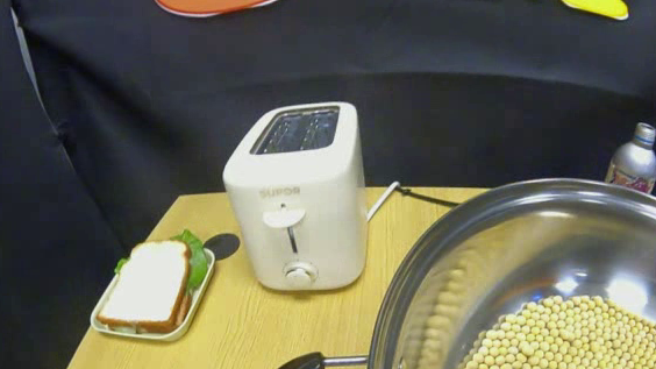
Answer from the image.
Looking through the camera, the steel pot located at <541, 255> is about 19.2 centimetres away.
Straight-line distance, the small plate located at <132, 334> to the point at <119, 272>: 9.5 centimetres.
From the viewpoint of this photo, the white toaster located at <298, 197> is 30.9 centimetres away.
